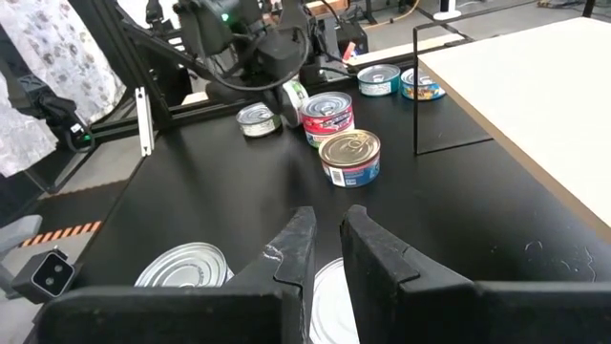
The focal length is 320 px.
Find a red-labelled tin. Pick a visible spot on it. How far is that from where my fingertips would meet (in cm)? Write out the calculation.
Where the fingertips would meet: at (338, 226), depth ≈ 10.9 cm
Red-labelled tin: at (326, 114), depth ≈ 48.6 cm
Ahead = object depth - fingertip depth = 48.6 - 10.9 = 37.7 cm
Right of the fingertips ≈ 1.8 cm
Down from the fingertips ≈ -10.6 cm
Distance = sqrt(ahead^2 + right^2 + down^2) = sqrt(37.7^2 + 1.8^2 + (-10.6)^2) = 39.2 cm
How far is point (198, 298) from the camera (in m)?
0.04
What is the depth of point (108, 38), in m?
0.62
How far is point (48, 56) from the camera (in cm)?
218.3
